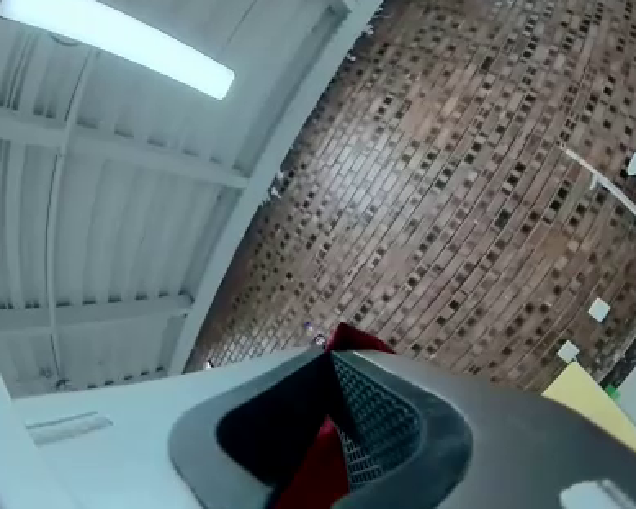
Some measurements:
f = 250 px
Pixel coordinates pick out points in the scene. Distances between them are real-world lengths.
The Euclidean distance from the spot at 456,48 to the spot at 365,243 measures 4 ft.
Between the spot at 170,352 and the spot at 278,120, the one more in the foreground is the spot at 278,120.
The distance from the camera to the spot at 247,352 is 7 ft.
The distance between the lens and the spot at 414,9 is 4 ft.
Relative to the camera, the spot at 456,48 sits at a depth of 3 ft.
